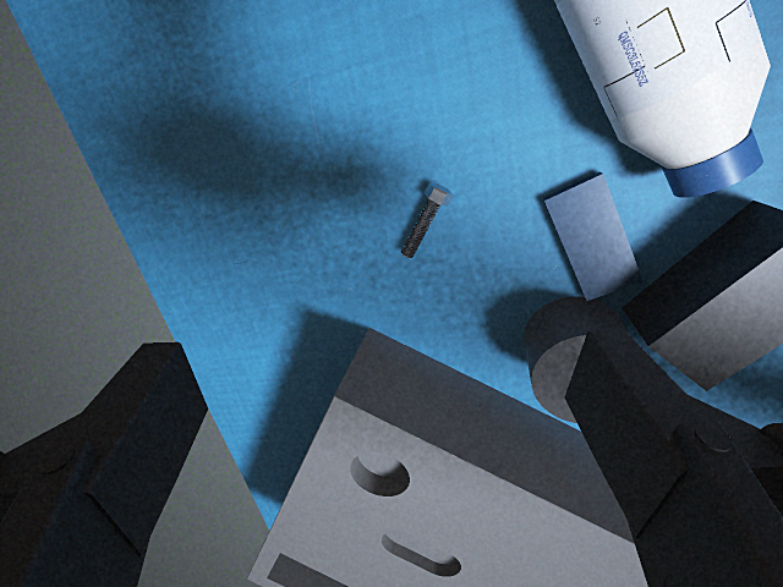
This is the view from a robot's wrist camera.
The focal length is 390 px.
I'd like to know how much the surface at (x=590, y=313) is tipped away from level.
90 deg.
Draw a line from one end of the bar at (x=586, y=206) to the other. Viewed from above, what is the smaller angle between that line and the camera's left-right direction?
60 deg.
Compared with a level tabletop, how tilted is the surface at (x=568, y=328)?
90 deg.
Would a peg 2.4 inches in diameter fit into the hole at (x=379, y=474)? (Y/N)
N.
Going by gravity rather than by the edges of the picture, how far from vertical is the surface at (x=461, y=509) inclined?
90 deg.
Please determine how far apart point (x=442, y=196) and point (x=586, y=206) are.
2.8 inches.
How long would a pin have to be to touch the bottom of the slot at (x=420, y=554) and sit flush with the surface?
0.3 inches.
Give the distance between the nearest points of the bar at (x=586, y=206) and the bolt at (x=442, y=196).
1.8 inches.
